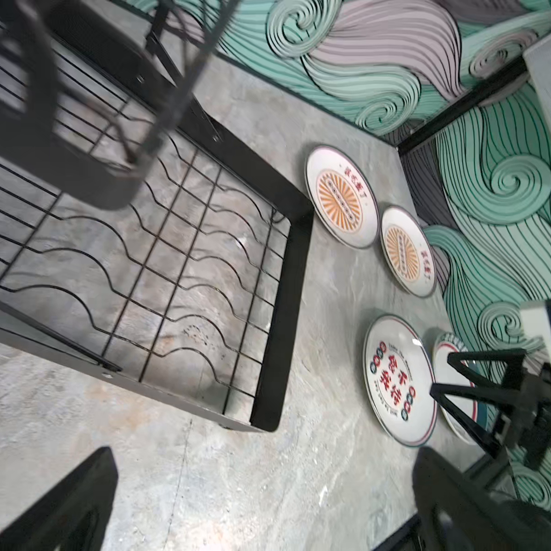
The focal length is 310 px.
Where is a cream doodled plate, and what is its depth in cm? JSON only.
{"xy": [339, 190], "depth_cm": 59.2}
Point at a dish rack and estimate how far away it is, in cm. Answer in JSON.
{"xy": [140, 278], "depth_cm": 31.3}
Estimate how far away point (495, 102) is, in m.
0.716
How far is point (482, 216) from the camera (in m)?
0.737
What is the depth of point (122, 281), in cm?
30.5
